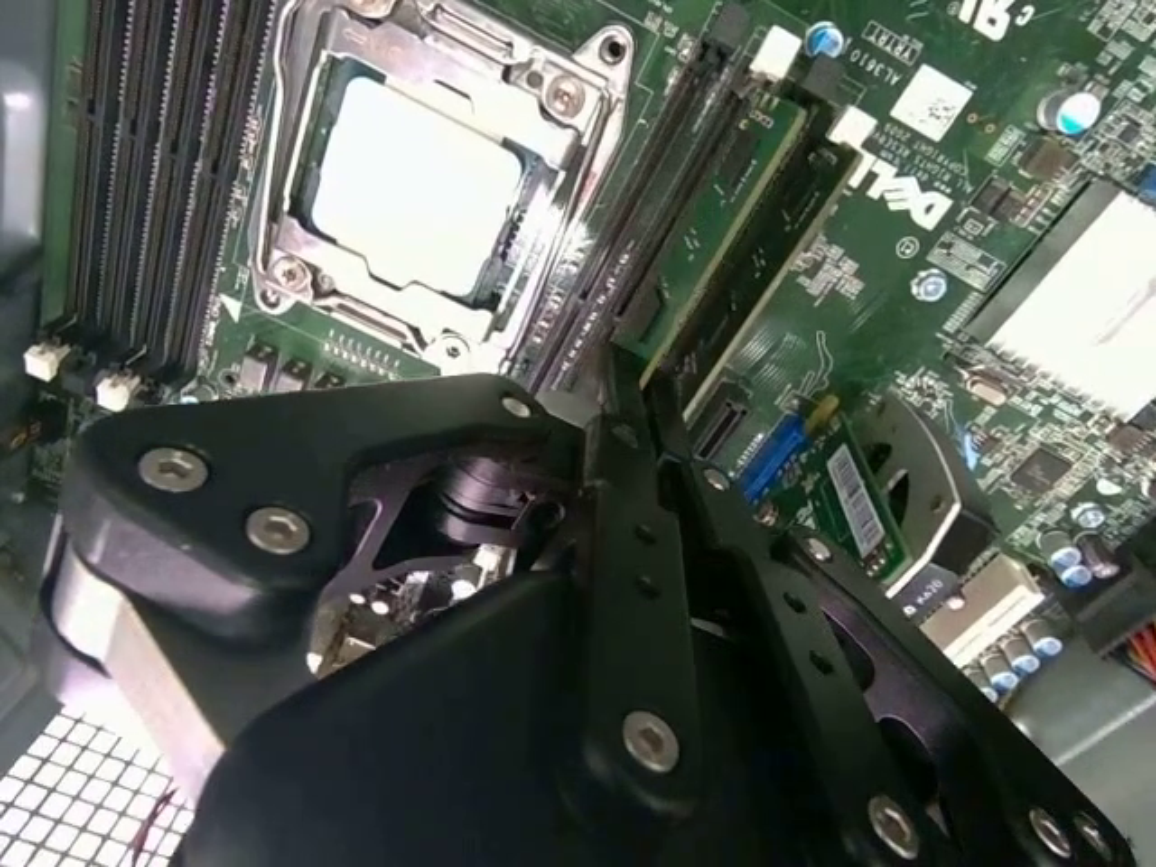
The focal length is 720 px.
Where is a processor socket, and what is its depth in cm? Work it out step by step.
Pixel: (443, 145)
Edges: (263, 160), (587, 206)
Span in pixels = sqrt((587 - 263)^2 + (206 - 160)^2) = 327 px
Real span: about 7.8 cm
Depth = focal length * real span / span in pixels = 720 * 7.8 / 327 = 17.2 cm
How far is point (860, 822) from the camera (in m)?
0.064
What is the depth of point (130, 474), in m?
0.068
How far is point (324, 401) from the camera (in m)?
0.093
